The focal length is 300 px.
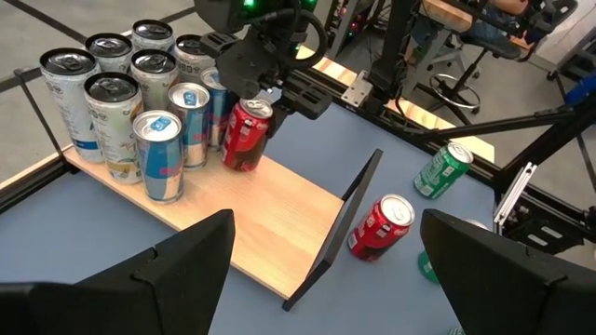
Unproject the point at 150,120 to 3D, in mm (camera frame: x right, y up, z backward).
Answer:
(-178, 59, -356)

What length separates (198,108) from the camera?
39.9 cm

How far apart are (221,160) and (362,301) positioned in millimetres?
326

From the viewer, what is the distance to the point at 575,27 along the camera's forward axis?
3.473m

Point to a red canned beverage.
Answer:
[244, 140]

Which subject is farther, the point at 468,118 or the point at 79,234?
the point at 468,118

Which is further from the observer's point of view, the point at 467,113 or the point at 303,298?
the point at 467,113

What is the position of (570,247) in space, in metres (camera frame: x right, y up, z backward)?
(0.676, -0.192, -0.746)

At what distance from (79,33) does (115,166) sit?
226.2cm

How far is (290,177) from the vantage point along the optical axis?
1.752 ft

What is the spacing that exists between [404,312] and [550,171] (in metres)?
2.694

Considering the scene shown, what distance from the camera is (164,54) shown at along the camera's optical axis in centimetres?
40.8

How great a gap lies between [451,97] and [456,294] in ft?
9.892

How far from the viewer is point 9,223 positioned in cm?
40.6

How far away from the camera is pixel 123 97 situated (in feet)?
1.132

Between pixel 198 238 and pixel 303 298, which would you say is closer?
pixel 198 238

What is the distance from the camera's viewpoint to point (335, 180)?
627 millimetres

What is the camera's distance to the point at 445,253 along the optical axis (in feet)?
0.300

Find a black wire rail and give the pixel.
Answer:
(336,223)
